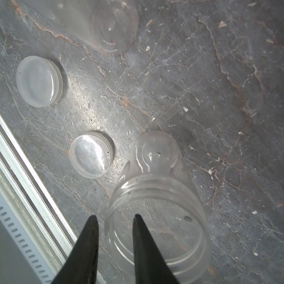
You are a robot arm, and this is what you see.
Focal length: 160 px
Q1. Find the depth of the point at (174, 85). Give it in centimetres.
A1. ~17.3 cm

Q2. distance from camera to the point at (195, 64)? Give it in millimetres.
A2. ~167 mm

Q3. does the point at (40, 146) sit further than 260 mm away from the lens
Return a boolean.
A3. false

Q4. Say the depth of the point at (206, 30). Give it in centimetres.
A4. ~15.9 cm

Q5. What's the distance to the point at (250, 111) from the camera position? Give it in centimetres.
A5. ~17.5 cm

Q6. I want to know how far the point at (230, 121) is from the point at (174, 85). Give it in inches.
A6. ~2.6 in

